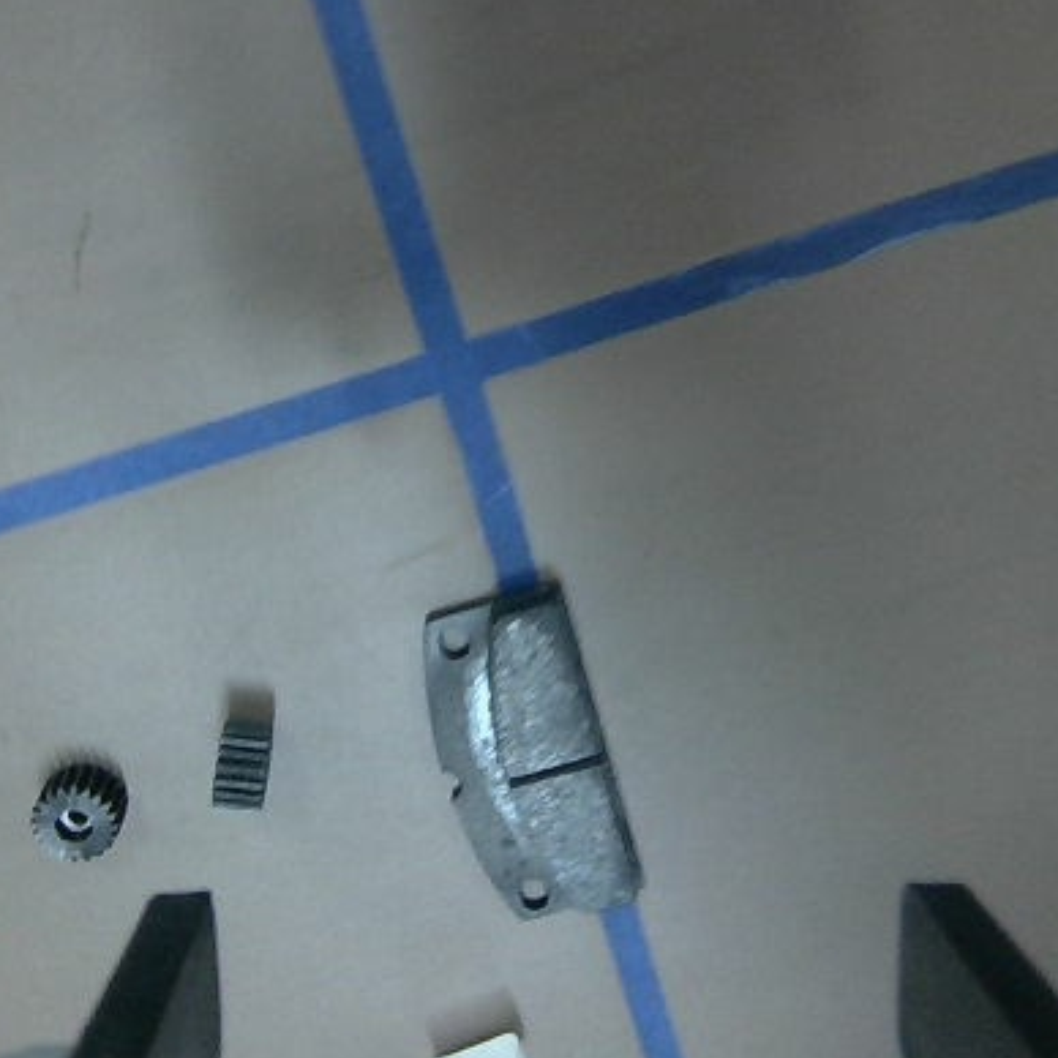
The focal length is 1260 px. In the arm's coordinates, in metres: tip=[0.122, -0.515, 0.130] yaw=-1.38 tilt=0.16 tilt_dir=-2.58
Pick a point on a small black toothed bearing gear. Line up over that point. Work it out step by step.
Small black toothed bearing gear: pixel (80, 808)
Spot straight below the gripper: (471, 551)
Gap right in the image ≈ -0.097 m
Gap up in the image ≈ -0.061 m
Image right, in the arm's axes = (cos(yaw), sin(yaw)) = (cos(-1.38), sin(-1.38)) = (0.190, -0.982)
Image up, in the arm's axes = (-sin(yaw), cos(yaw)) = (0.982, 0.190)
Move = gap right × image right + gap up × image up = -0.097 × (0.190, -0.982) + (-0.061) × (0.982, 0.190) = (-0.078, 0.084) m
Target = tip + move = (0.122, -0.515) + (-0.078, 0.084) = (0.044, -0.431) m
Length of the move = √((-0.078)² + 0.084²) = 0.115 m
Already lined up (within 0.02 m)? 0.115 ≥ 0.02, so no
